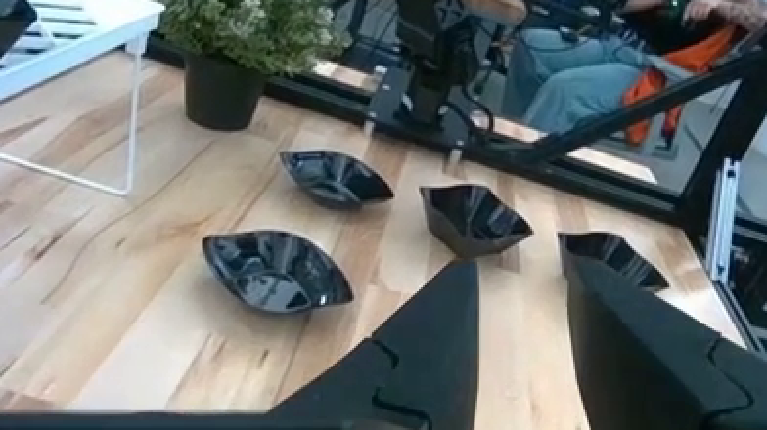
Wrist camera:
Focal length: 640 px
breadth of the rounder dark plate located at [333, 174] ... 8.3 cm
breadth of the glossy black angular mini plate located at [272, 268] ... 8.6 cm
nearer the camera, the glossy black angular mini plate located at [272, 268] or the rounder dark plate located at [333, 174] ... the glossy black angular mini plate
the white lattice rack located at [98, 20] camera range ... 40.1 cm
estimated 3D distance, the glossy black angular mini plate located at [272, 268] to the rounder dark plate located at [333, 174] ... 15.5 cm
